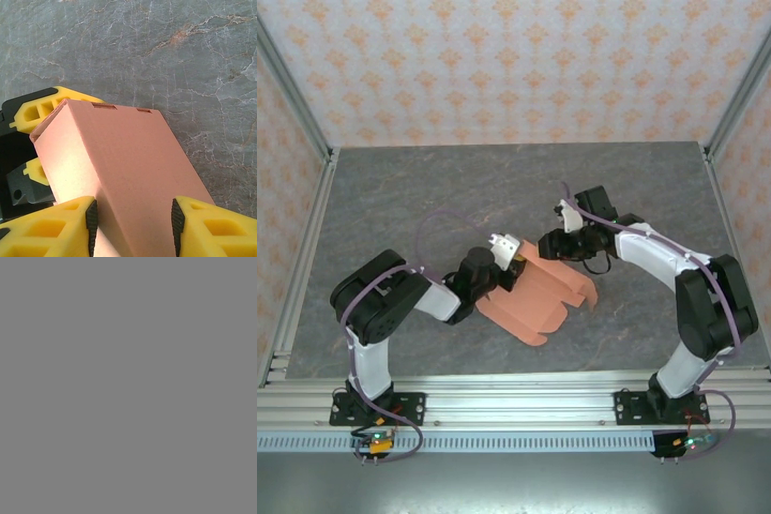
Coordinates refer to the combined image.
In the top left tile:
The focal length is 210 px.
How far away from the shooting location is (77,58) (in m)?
0.251

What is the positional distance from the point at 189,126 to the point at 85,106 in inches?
3.63

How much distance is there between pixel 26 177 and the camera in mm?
131

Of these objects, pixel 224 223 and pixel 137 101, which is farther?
pixel 137 101

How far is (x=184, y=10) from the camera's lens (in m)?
0.172

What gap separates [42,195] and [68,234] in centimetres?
7.4

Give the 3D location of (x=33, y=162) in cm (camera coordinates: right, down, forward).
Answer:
(-5.9, 2.2, 13.2)

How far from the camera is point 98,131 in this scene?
11.3 cm

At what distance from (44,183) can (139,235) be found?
0.223 ft

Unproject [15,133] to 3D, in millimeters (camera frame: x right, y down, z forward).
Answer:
(-76, 3, 143)

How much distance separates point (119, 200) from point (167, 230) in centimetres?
3.1

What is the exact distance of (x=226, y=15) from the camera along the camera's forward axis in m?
0.153

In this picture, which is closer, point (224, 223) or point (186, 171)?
point (224, 223)

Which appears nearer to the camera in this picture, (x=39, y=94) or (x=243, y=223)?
(x=243, y=223)

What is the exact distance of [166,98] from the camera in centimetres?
18.3

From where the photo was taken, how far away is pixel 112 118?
0.419ft

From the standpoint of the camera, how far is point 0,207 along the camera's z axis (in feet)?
0.416
